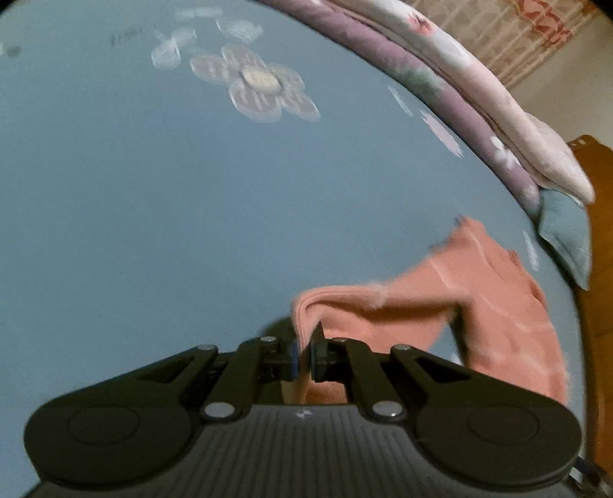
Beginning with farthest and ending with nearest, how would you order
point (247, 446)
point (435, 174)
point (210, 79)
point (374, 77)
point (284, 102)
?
point (374, 77) → point (435, 174) → point (284, 102) → point (210, 79) → point (247, 446)

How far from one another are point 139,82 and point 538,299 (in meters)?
0.725

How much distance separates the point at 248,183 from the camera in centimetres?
23.3

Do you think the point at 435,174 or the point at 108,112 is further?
the point at 435,174

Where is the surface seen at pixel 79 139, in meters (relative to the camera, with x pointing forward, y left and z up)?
(0.169, 0.188, 0.100)

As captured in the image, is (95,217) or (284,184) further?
(284,184)

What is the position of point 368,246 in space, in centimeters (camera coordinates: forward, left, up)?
(26.7, -6.2, 1.1)

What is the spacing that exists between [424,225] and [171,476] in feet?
1.178

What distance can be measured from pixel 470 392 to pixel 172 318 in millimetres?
159

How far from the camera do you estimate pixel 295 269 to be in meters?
0.217

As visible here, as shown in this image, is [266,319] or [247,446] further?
[266,319]

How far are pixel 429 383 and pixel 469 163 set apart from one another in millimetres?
706

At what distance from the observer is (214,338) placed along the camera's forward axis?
0.550 ft

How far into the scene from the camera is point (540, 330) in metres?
0.346

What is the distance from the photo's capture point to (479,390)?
60 millimetres

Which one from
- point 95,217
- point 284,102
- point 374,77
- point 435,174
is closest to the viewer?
point 95,217

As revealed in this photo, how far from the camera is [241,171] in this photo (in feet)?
0.771

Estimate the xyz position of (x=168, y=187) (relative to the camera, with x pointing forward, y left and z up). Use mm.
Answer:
(195, 102, 53)

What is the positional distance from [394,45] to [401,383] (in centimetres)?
80.9

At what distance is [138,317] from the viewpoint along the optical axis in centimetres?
15.0

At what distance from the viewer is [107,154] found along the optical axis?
7.04 inches

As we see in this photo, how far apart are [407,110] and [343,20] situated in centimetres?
31.8

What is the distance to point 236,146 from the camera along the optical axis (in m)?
0.246
